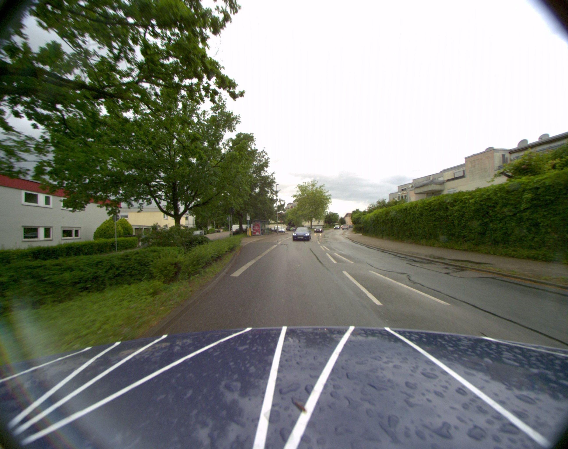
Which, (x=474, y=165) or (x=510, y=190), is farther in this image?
(x=474, y=165)

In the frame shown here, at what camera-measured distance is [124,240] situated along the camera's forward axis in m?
18.3

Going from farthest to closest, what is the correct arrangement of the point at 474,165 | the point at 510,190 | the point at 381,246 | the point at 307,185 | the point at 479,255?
1. the point at 307,185
2. the point at 474,165
3. the point at 381,246
4. the point at 479,255
5. the point at 510,190

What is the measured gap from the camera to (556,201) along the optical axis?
6.81m

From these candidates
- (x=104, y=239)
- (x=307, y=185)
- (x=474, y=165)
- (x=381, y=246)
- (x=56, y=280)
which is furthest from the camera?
(x=307, y=185)

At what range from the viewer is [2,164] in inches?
118

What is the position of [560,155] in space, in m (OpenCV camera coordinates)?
(18.17, -4.65, 13.14)

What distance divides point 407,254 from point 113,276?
12017 mm

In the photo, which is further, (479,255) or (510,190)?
(479,255)

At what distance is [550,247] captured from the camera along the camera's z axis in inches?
276

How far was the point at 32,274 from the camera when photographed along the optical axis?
4.08 meters

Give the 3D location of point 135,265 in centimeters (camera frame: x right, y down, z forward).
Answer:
(-350, 91, 466)

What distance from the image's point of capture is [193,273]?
17.6ft

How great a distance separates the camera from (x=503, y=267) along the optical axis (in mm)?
7212

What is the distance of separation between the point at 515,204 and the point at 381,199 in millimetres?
42515

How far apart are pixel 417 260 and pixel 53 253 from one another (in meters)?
19.7

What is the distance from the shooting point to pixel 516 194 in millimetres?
7986

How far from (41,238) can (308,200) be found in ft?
199

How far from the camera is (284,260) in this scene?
9.65m

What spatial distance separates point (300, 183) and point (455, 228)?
214 ft

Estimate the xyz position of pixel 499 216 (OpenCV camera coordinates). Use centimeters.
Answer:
(938, -43, 872)

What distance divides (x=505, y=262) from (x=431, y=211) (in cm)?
537

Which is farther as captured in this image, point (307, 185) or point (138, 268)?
point (307, 185)
